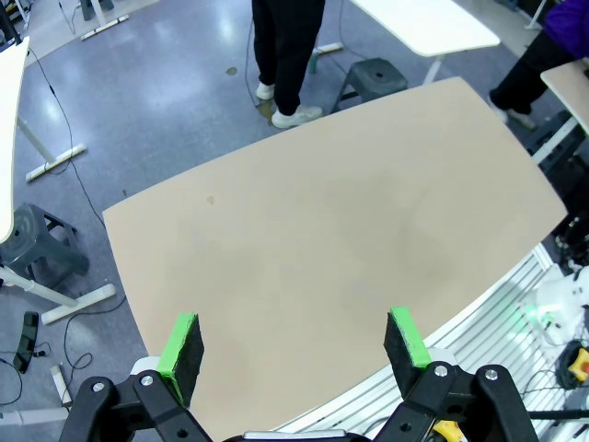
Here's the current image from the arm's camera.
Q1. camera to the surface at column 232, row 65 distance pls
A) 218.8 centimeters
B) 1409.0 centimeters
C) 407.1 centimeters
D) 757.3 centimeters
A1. A

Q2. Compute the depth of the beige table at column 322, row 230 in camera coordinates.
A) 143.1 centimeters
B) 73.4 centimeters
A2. B

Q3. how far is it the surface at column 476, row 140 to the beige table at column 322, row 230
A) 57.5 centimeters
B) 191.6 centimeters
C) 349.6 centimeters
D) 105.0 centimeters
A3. A

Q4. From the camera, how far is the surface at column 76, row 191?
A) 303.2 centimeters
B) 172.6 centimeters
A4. B

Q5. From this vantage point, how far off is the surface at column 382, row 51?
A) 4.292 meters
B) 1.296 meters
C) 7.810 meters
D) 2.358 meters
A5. D

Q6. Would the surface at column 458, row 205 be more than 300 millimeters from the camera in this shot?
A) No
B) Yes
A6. B

